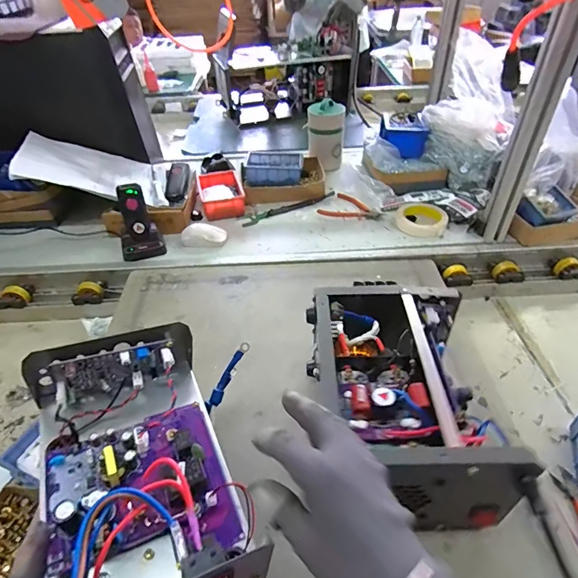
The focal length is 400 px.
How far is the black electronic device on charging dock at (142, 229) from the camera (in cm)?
79.0
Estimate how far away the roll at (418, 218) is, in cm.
86.6
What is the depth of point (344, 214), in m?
0.913
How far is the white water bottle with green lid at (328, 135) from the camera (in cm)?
105.5
